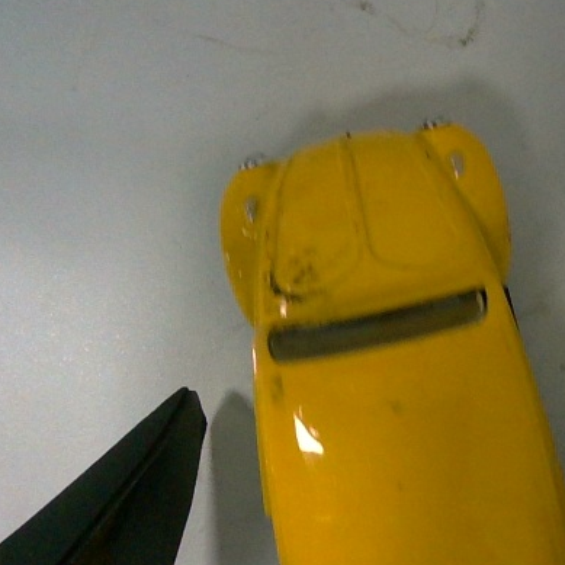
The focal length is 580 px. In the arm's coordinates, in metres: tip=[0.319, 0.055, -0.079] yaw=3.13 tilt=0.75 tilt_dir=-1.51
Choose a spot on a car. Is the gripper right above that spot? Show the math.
Car: at (392, 392)
Going straight down, the gripper lands at: (409, 396)
Offset right in the image ≈ -0.003 m
Offset up in the image ≈ 0.000 m
Image right, in the arm's axes = (cos(yaw), sin(yaw)) = (cos(3.13), sin(3.13)) = (-1.000, 0.012)
Image up, in the arm's axes = (-sin(yaw), cos(yaw)) = (-0.012, -1.000)
Move = offset right × image right + offset up × image up = -0.003 × (-1.000, 0.012) + 0.000 × (-0.012, -1.000) = (0.003, 0.000) m
Goal = tip + move = (0.319, 0.055) + (0.003, 0.000) = (0.322, 0.055) m
Distance to move = √(0.003² + 0.000²) = 0.003 m
Lined up (within 0.02 m)? 0.003 < 0.02, so yes
